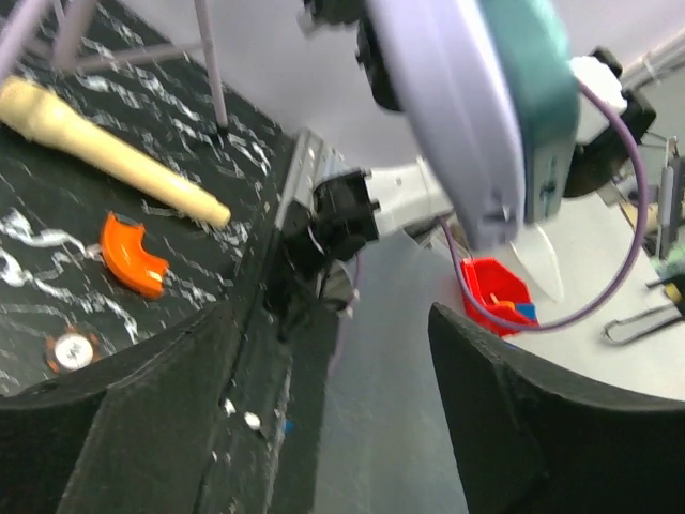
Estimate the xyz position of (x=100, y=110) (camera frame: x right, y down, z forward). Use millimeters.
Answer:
(-265, -169, 468)

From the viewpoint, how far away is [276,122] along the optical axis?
707 mm

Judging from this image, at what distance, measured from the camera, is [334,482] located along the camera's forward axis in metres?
0.45

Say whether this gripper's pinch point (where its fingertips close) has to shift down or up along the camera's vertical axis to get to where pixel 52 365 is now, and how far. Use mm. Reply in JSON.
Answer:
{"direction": "down", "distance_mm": 63}

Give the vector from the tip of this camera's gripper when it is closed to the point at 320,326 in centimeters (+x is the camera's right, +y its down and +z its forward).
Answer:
(-1.6, 6.7, 39.6)

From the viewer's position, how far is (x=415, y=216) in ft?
1.58

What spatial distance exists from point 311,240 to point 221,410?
21.9cm

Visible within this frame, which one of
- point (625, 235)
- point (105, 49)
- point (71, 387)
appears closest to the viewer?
point (71, 387)

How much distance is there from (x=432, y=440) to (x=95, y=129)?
22.36 inches

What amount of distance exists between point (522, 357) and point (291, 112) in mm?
698

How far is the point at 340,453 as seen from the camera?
471 mm

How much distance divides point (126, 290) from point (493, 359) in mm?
378

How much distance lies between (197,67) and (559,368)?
0.67 m

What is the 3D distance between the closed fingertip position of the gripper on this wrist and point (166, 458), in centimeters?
7.4

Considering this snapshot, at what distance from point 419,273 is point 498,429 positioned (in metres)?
0.72

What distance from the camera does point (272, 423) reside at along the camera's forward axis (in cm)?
43.0

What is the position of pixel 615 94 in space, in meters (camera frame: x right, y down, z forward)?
(0.243, -0.143, 0.358)

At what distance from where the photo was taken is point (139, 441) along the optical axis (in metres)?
0.08

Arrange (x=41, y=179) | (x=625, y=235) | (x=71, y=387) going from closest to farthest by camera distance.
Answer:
(x=71, y=387)
(x=41, y=179)
(x=625, y=235)

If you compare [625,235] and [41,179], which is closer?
[41,179]

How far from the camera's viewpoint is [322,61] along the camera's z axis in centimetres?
65.3

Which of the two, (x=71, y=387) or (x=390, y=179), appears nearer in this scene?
(x=71, y=387)

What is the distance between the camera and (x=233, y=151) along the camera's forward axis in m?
0.59

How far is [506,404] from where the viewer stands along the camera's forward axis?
0.08 metres

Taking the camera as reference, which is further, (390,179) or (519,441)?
(390,179)

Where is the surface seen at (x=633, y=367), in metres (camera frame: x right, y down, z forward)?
(1.415, 0.508, 1.962)

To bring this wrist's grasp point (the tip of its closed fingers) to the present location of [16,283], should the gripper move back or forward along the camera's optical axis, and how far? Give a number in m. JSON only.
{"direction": "forward", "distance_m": 0.183}
